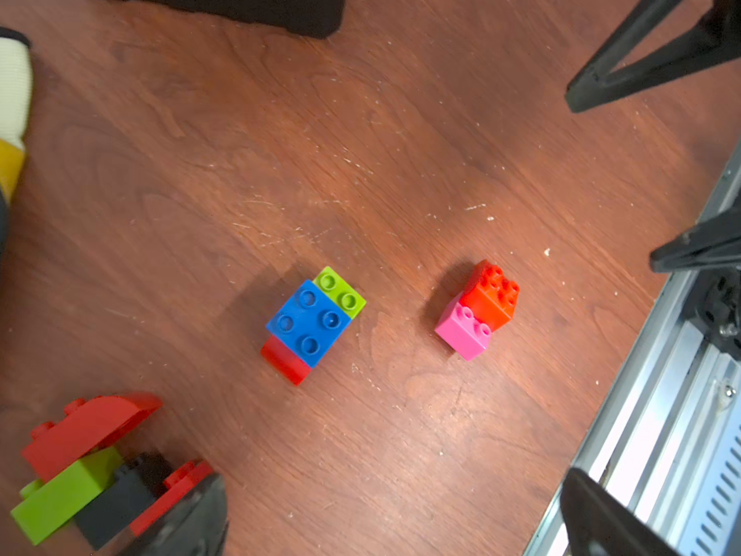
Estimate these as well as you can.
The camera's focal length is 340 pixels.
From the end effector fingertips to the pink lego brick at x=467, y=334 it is 14.1 cm.
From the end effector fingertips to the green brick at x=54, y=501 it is 17.9 cm.
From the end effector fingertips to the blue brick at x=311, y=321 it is 9.8 cm.
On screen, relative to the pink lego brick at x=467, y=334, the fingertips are lower.
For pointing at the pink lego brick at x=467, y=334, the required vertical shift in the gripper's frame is down.
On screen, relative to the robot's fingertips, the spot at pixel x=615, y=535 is lower.
